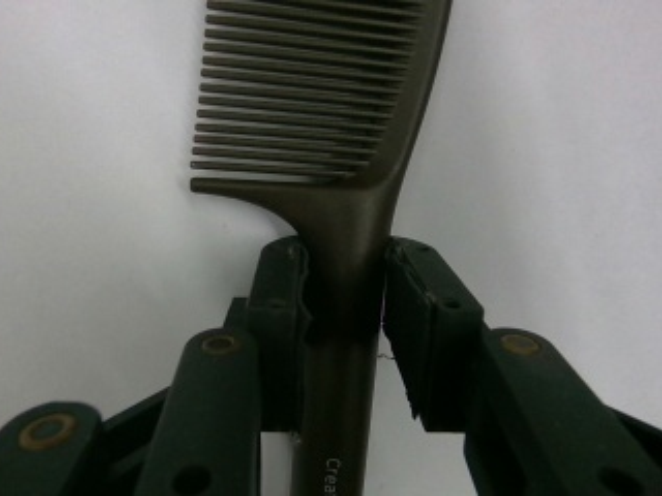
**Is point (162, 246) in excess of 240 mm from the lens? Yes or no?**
No

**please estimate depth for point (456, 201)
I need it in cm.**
12 cm

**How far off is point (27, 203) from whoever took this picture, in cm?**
9 cm

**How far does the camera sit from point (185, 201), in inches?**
4 in

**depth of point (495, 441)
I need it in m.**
0.07 m

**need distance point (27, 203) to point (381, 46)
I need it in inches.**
3 in

